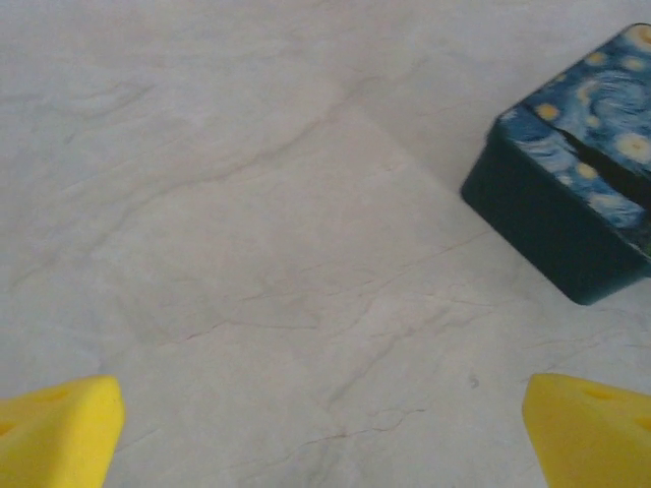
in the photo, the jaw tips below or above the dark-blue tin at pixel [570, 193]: below
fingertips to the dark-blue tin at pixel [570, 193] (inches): 8.2
